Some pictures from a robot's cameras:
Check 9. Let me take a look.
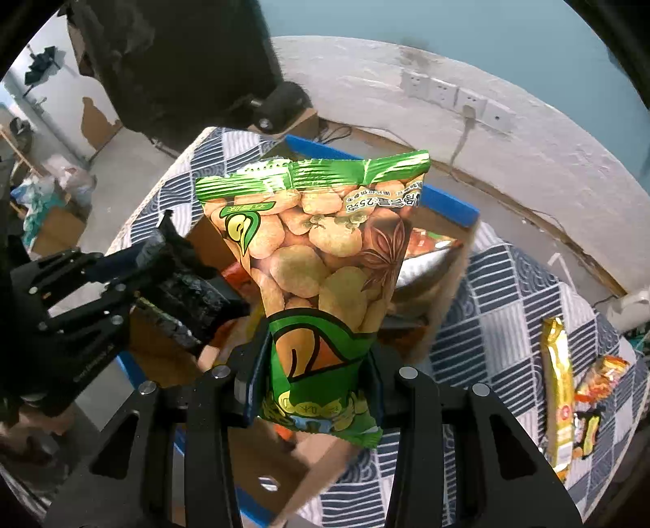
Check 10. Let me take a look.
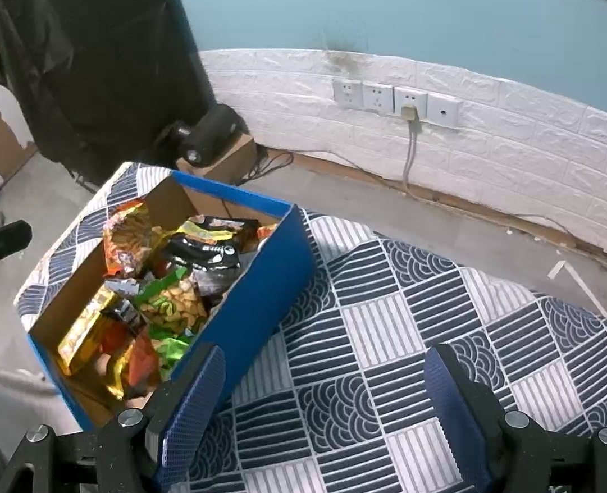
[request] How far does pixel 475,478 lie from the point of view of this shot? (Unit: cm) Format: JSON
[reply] {"estimate_cm": 6.1}
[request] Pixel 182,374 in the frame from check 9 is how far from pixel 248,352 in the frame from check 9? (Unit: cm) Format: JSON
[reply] {"estimate_cm": 24.1}
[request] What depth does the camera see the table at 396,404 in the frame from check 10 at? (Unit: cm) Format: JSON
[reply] {"estimate_cm": 31.8}
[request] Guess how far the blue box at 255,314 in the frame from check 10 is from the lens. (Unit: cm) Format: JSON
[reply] {"estimate_cm": 34.2}
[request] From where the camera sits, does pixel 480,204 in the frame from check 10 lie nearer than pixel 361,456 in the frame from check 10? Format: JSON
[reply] {"estimate": false}
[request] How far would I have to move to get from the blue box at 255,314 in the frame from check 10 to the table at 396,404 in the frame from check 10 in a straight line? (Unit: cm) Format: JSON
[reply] {"estimate_cm": 17.1}
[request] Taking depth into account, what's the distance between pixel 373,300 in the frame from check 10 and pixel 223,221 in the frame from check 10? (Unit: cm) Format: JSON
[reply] {"estimate_cm": 19.3}
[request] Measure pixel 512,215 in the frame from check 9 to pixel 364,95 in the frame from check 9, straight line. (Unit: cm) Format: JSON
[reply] {"estimate_cm": 65.2}
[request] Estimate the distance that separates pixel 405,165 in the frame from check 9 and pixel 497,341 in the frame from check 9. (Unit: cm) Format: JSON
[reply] {"estimate_cm": 25.6}
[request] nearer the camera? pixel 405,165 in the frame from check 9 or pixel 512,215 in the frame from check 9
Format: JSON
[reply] {"estimate": "pixel 405,165 in the frame from check 9"}
